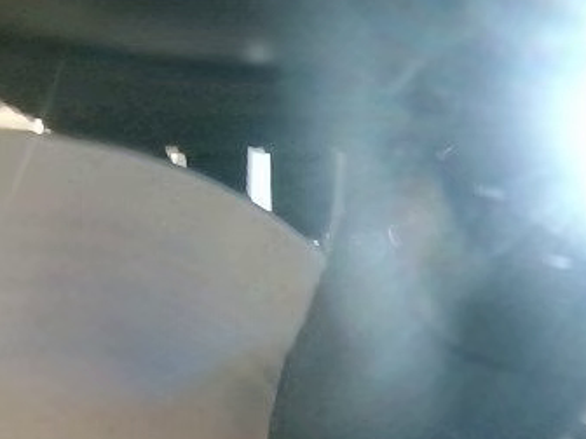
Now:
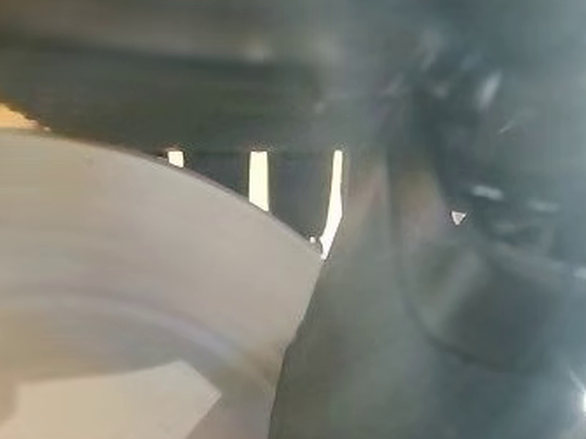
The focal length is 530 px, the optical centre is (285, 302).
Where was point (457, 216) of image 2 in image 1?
moved
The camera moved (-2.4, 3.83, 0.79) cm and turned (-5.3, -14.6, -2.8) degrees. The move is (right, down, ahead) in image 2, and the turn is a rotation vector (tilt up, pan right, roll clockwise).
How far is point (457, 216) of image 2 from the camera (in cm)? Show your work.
In image 1: it moved, so can't triangulate
Estimated depth: about 4.1 cm
